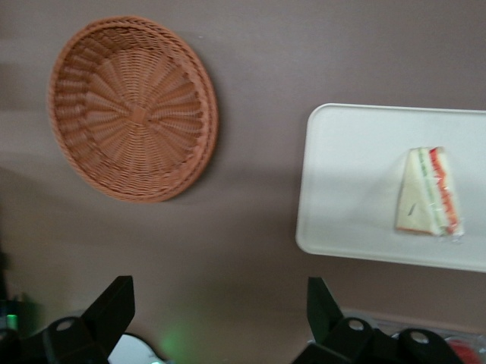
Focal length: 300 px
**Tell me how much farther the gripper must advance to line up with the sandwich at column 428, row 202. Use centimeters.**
25.6 cm

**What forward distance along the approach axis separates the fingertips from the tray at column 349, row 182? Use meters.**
0.342 m

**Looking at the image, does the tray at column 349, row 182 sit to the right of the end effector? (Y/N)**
Y

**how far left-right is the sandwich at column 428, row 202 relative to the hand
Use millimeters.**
right by 277 mm

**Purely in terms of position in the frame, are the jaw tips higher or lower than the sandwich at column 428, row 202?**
lower

